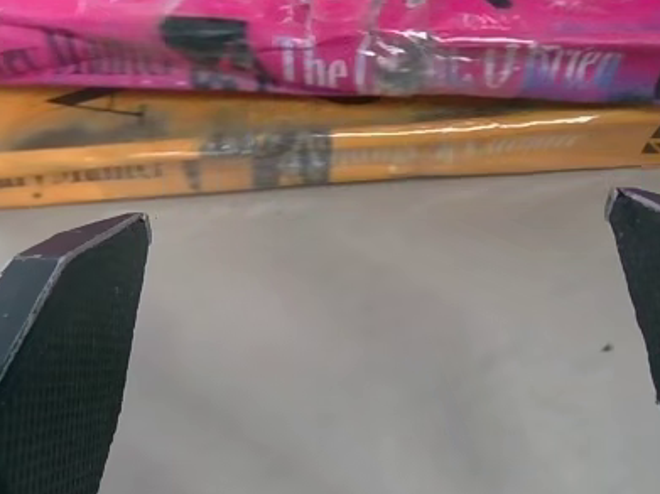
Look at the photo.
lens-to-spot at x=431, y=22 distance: 14 cm.
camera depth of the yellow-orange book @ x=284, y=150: 16 cm.
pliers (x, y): Not found.
